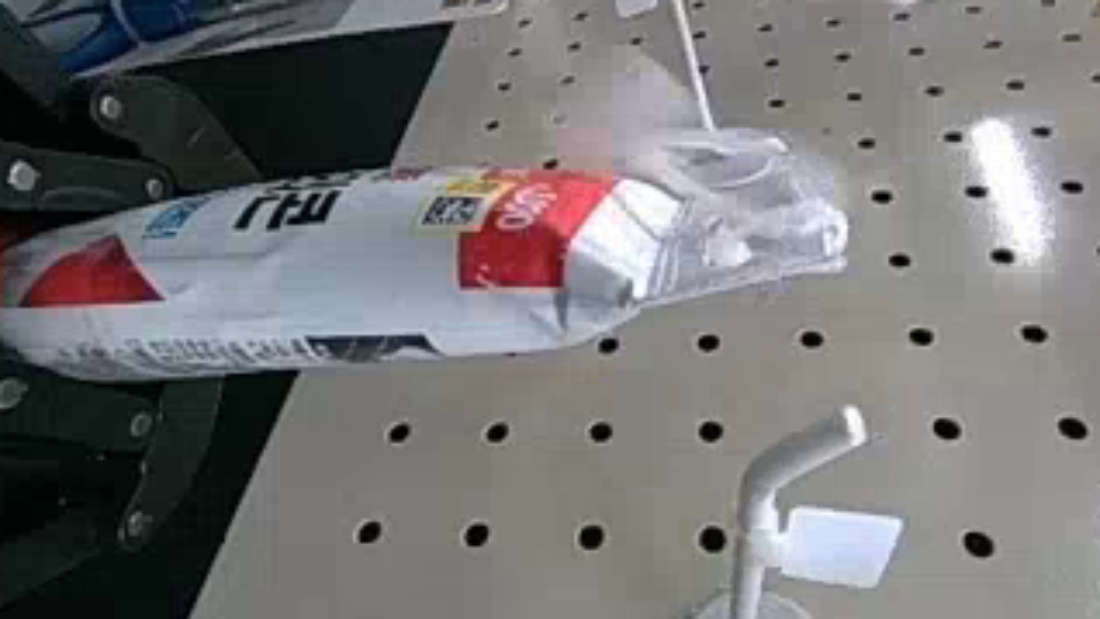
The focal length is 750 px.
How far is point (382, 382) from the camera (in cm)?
22.6
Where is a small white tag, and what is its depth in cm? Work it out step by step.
Location: (838, 544)
Endpoints: (782, 540), (889, 554)
Apparent size = sqrt((889 - 782)^2 + (554 - 540)^2) = 108 px
Actual size ≈ 1.4 cm
Distance from the camera = focal length * actual size / apparent size = 750 * 1.4 / 108 = 9.7 cm
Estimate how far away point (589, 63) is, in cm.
33.7
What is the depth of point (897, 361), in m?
0.201
